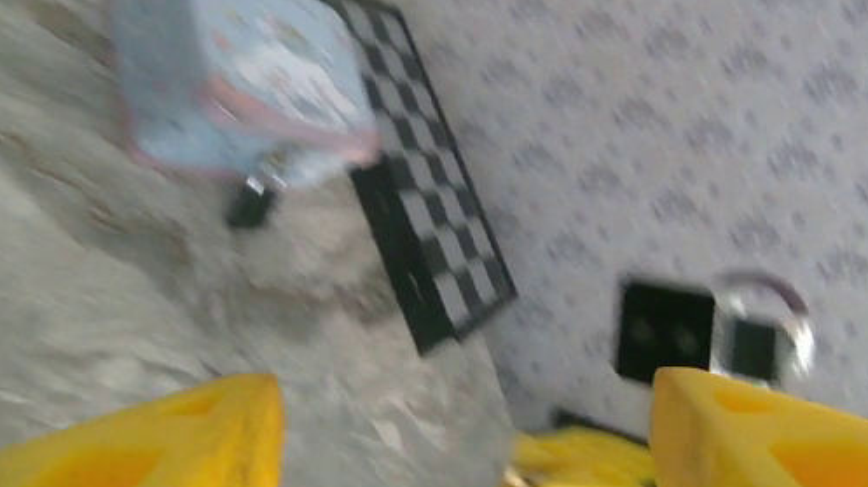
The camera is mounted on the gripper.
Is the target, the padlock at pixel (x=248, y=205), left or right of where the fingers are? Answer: The padlock at pixel (x=248, y=205)? left.
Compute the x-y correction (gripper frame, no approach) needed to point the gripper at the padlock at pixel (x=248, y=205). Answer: It's 0.140 meters to the left and 0.155 meters down.
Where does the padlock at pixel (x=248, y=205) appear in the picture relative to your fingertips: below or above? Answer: In the picture, the padlock at pixel (x=248, y=205) is above the fingertips.
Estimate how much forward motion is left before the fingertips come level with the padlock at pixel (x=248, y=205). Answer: 0.321 meters.
